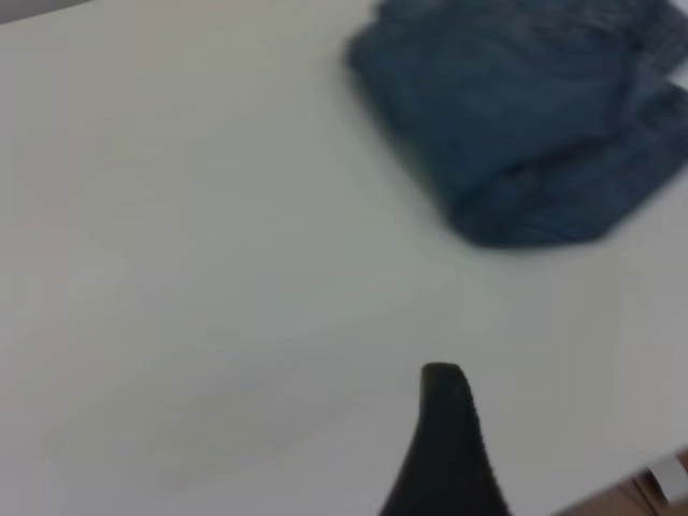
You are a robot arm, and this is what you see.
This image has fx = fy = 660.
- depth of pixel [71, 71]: 59.8 centimeters
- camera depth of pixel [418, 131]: 52.6 centimeters
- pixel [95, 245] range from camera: 50.0 centimeters
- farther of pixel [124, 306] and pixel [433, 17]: pixel [433, 17]
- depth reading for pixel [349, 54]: 59.9 centimeters
